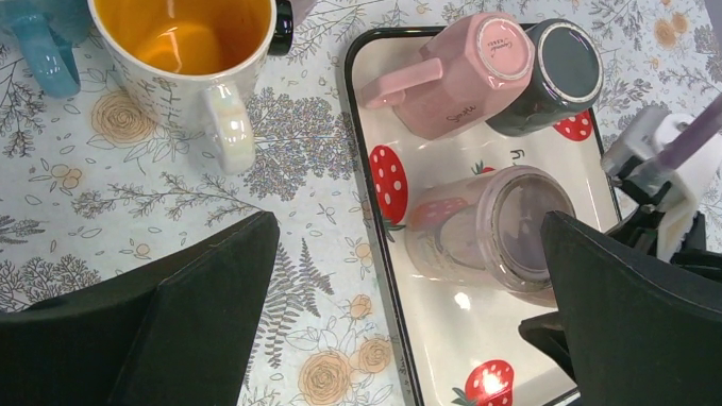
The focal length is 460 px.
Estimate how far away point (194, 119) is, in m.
0.296
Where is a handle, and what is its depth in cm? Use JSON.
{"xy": [46, 49], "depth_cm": 23.2}
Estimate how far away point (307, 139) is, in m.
0.368
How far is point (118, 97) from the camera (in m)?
0.317
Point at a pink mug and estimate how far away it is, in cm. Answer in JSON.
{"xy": [468, 75], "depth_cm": 31.7}
